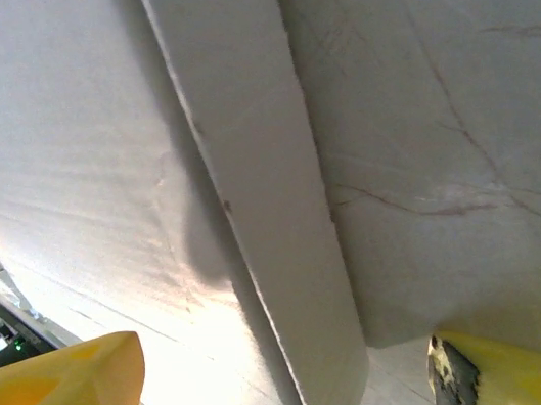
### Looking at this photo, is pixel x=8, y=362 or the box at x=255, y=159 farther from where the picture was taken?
pixel x=8, y=362

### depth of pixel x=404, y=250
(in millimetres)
83 mm

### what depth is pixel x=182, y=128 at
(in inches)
2.4 in

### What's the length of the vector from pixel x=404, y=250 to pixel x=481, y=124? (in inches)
1.2 in

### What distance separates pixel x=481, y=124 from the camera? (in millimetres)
61 mm

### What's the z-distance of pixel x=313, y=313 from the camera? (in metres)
0.086 m

